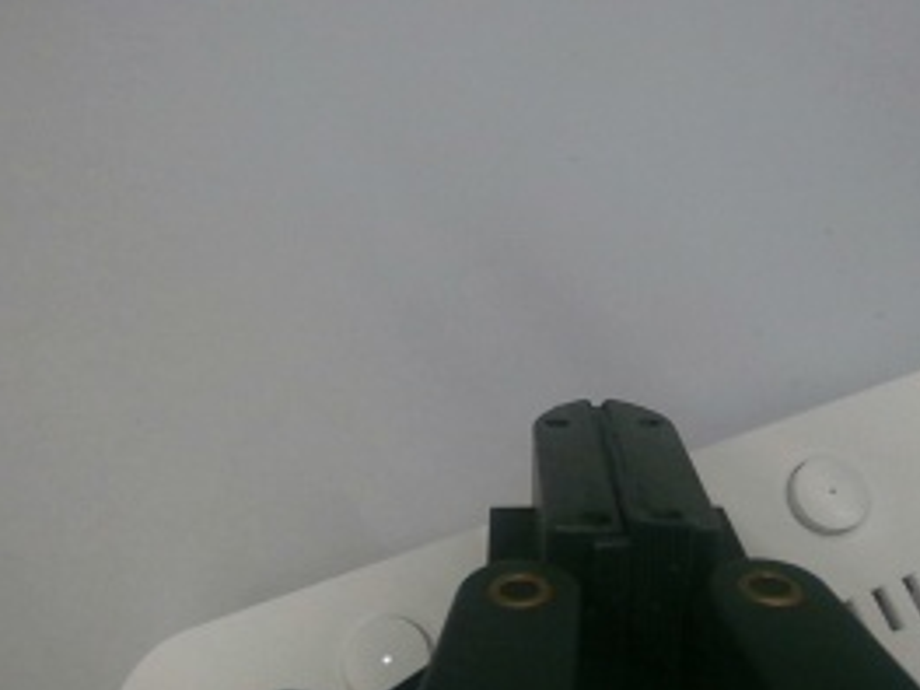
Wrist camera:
Operator: Before the grasp: does the round button at <827, 488> fit within a 2.7 cm grip aperture? True or false?
Robot: true
Operator: Estimate depth: the round button at <827, 488>. Use cm. Digits only.
Robot: 14.2
